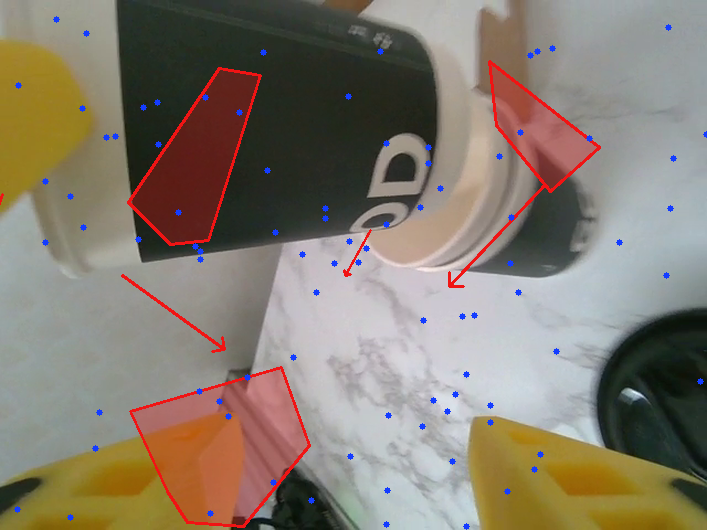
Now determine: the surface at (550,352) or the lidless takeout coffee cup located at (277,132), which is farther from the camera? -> The surface at (550,352).
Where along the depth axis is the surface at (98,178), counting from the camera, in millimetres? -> 87 mm.
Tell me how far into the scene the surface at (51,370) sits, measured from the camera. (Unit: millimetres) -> 503 mm.
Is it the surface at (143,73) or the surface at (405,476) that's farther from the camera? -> The surface at (405,476).
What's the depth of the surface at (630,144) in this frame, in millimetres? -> 249 mm.
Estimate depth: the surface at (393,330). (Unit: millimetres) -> 380 mm.
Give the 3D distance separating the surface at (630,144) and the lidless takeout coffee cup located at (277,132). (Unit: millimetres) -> 235 mm.
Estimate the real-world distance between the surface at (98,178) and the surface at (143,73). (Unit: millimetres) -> 23 mm.
